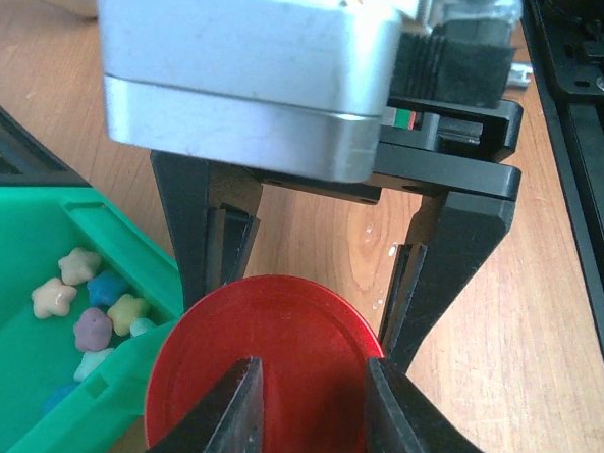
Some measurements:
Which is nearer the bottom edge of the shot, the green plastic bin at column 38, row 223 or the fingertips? the fingertips
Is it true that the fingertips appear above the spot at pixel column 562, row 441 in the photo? yes
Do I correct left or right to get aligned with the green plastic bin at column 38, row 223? left
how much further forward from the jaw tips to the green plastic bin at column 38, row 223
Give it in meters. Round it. 0.12m
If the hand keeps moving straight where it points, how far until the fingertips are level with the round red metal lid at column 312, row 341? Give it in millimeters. 11mm
